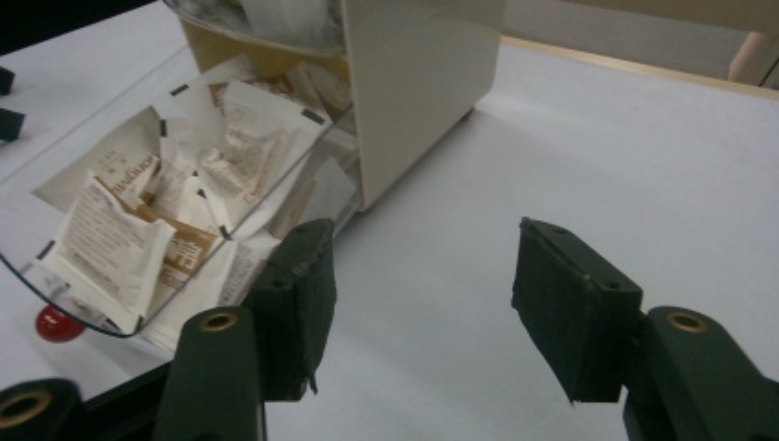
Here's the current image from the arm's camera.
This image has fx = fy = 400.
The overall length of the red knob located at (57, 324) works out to 1.6 cm.
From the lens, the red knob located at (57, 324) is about 15.7 cm away.
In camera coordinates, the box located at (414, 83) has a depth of 20.3 cm.
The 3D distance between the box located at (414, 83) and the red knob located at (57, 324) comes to 18.8 cm.
